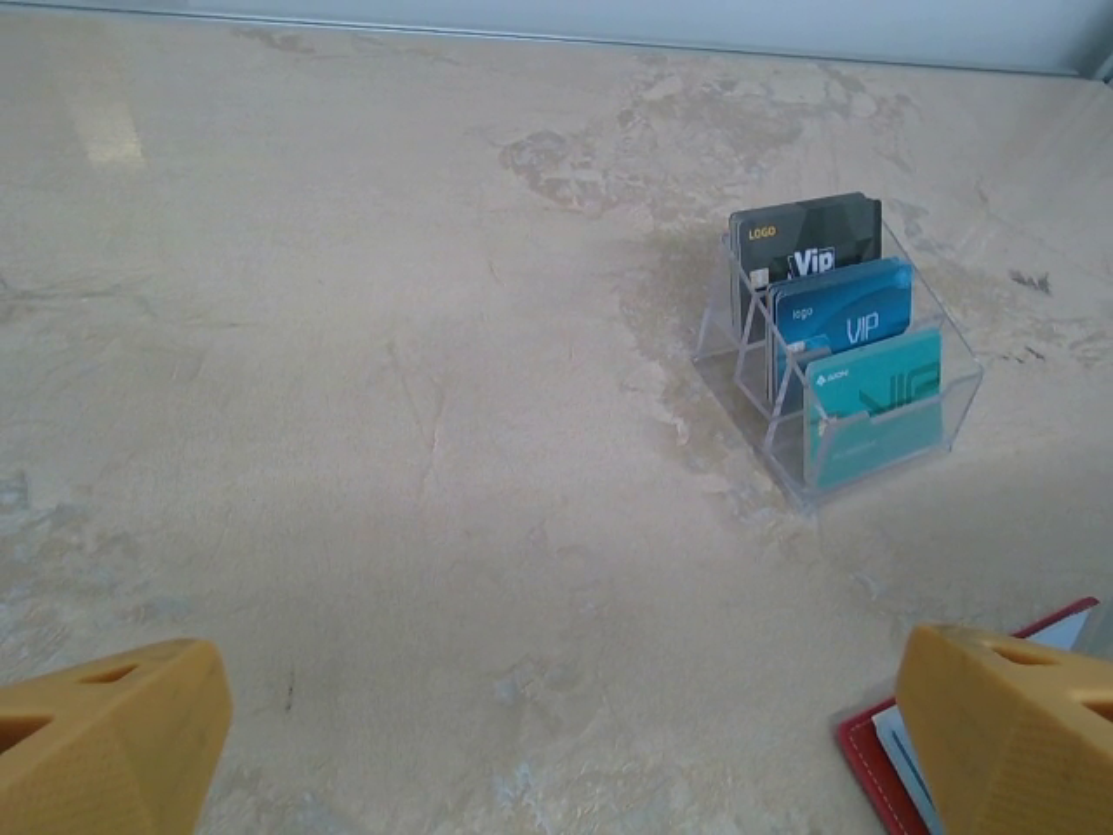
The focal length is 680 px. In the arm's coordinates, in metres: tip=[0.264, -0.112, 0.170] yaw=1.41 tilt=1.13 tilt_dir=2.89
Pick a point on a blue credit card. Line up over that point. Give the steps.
Blue credit card: pixel (866, 387)
Where the gripper would land: (457, 815)
Gap right in the picture: about 0.165 m
Gap up in the picture: about 0.169 m
Picture right, in the arm's axes = (cos(yaw), sin(yaw)) = (cos(1.41), sin(1.41)) = (0.160, 0.987)
Picture up, in the arm's axes = (-sin(yaw), cos(yaw)) = (-0.987, 0.160)
Move = gap right * picture right + gap up * picture up = 0.165 * (0.160, 0.987) + 0.169 * (-0.987, 0.160) = (-0.140, 0.190) m
Target = tip + move = (0.264, -0.112) + (-0.140, 0.190) = (0.124, 0.078) m
Length of the move = sqrt((-0.140)^2 + 0.190^2) = 0.236 m
Lined up to begin with (within 0.02 m)? 0.236 >= 0.02, so no
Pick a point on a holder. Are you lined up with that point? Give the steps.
Holder: pixel (917, 430)
Where the gripper would land: (457, 815)
Gap right in the picture: about 0.200 m
Gap up in the picture: about 0.162 m
Picture right, in the arm's axes = (cos(yaw), sin(yaw)) = (cos(1.41), sin(1.41)) = (0.160, 0.987)
Picture up, in the arm's axes = (-sin(yaw), cos(yaw)) = (-0.987, 0.160)
Move = gap right * picture right + gap up * picture up = 0.200 * (0.160, 0.987) + 0.162 * (-0.987, 0.160) = (-0.128, 0.223) m
Target = tip + move = (0.264, -0.112) + (-0.128, 0.223) = (0.136, 0.111) m
Length of the move = sqrt((-0.128)^2 + 0.223^2) = 0.257 m
Lined up (within 0.02 m)? 0.257 >= 0.02, so no
